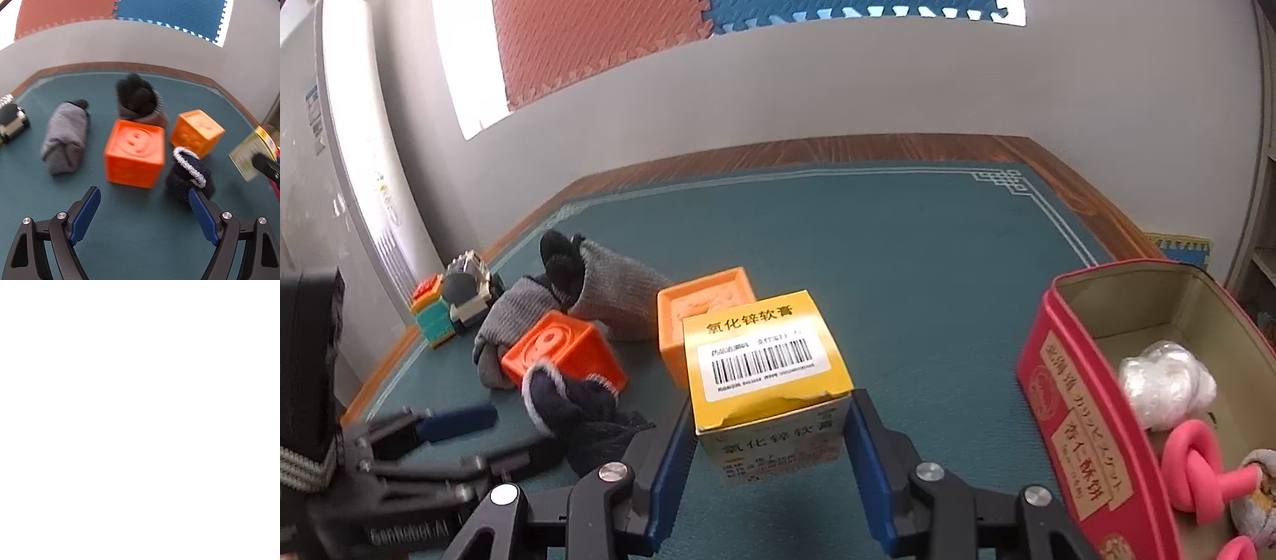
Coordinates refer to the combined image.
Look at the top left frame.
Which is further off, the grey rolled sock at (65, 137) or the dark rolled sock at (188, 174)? That's the grey rolled sock.
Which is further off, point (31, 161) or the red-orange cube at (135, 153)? That's point (31, 161).
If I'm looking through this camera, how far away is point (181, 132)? About 18.7 centimetres from the camera.
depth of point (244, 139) Somewhere near 26.6 centimetres.
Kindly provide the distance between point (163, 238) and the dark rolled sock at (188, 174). Looks like 7.4 centimetres.
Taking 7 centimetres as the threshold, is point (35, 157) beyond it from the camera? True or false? true
